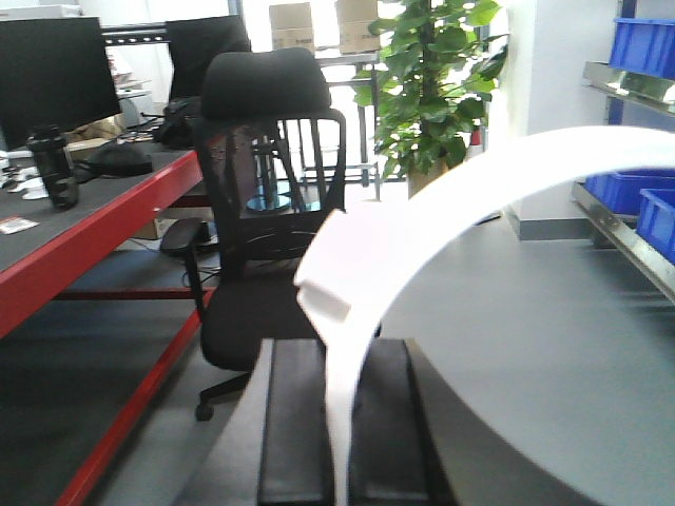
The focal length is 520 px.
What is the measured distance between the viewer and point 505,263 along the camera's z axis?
2559 millimetres

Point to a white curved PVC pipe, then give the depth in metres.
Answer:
(474, 178), 0.093 metres

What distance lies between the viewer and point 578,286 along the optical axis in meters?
2.291

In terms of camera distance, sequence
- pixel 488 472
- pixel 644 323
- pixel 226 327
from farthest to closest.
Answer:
pixel 644 323, pixel 226 327, pixel 488 472

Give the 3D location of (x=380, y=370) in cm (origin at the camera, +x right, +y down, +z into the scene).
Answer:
(0.8, 2.5, 9.6)

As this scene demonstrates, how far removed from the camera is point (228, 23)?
2.190 meters

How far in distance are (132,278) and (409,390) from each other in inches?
113.17

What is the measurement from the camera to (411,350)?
9.8 centimetres

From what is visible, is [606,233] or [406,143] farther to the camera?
[406,143]

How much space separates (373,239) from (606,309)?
2300 millimetres

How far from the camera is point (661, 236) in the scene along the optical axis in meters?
1.806

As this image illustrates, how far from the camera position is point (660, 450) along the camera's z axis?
145.3 centimetres

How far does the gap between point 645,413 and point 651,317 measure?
1.869ft

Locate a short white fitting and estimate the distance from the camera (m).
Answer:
[332, 290], 0.099 m

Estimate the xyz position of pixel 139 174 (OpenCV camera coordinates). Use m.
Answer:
(-0.604, -0.191, 1.615)

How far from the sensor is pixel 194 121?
1.519 meters

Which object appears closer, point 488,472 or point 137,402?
point 488,472

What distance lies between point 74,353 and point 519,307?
6.073 feet

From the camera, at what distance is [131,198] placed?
1.425 meters
